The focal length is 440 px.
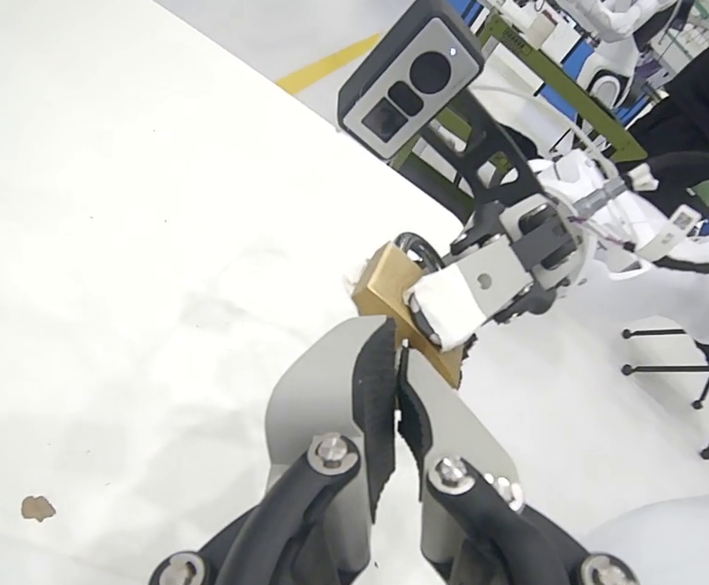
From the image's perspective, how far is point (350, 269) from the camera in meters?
0.459

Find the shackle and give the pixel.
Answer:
[414,246]

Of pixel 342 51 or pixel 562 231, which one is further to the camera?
pixel 342 51

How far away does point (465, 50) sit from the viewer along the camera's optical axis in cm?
20.1

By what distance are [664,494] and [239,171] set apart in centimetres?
221.9

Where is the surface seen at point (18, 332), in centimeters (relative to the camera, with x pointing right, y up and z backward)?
(-18.7, -2.2, -25.8)

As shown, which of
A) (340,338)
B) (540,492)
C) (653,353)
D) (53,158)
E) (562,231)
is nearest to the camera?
(340,338)

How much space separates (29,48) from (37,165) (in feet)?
0.511

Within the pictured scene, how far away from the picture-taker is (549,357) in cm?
197.1

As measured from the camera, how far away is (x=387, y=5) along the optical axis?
15.280 feet

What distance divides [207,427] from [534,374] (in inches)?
69.96

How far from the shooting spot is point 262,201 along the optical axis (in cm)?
45.6

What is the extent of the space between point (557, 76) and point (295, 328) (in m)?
1.623

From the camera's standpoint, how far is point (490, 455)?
0.292 feet

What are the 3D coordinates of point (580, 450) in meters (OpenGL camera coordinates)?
(0.901, -0.624, -1.607)

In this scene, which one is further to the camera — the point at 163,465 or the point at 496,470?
the point at 163,465

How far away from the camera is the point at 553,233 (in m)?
0.162

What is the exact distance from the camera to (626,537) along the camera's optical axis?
11.26 inches
